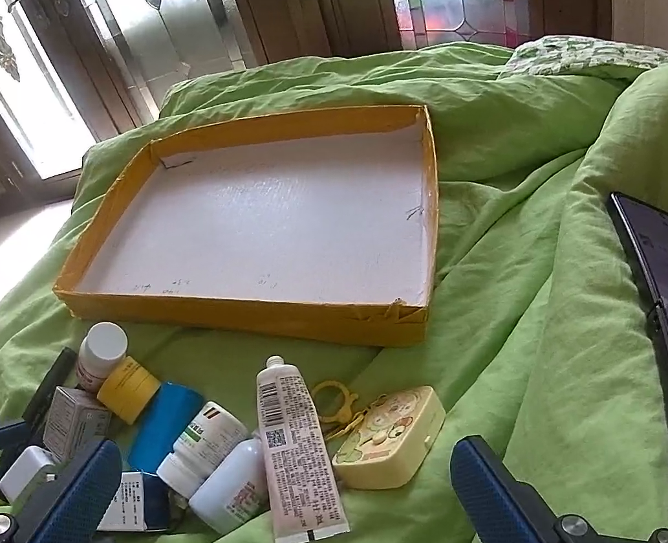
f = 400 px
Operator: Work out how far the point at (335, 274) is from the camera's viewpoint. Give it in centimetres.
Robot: 28.3
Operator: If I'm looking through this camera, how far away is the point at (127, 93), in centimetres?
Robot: 116.4
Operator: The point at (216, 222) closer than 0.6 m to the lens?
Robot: yep
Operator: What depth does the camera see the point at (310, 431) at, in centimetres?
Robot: 19.0
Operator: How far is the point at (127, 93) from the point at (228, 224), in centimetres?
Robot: 118.6
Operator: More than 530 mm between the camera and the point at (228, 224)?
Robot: nope
